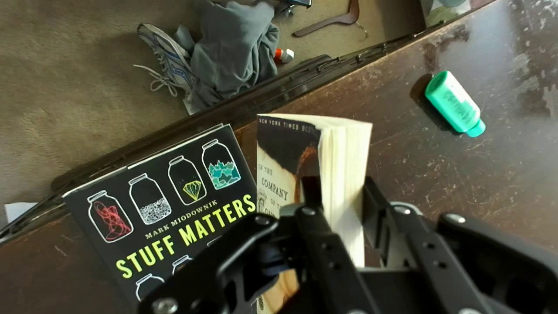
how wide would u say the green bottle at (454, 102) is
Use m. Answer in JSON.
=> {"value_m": 0.039}
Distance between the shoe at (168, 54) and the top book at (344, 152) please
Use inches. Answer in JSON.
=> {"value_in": 36.2}
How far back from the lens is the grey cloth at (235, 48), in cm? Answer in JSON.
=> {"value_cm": 91.9}
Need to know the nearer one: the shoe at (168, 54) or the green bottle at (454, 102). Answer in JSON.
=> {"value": "green bottle"}
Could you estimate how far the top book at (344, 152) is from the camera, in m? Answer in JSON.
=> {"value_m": 0.152}
